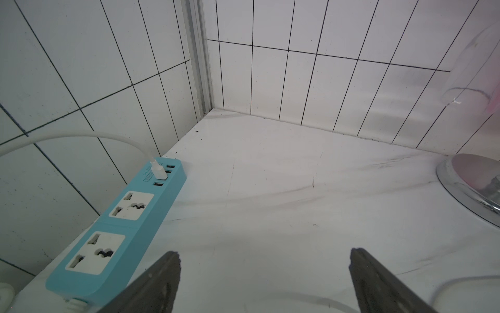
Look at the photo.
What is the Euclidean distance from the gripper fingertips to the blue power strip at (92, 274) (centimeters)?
Around 16.7 centimeters

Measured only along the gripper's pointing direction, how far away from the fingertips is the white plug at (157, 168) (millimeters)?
Around 149 millimeters

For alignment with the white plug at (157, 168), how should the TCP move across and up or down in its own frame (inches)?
5.5 inches to the left / 1.4 inches down

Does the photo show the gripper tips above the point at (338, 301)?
Yes

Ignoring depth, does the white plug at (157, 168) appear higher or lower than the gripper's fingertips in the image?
Higher

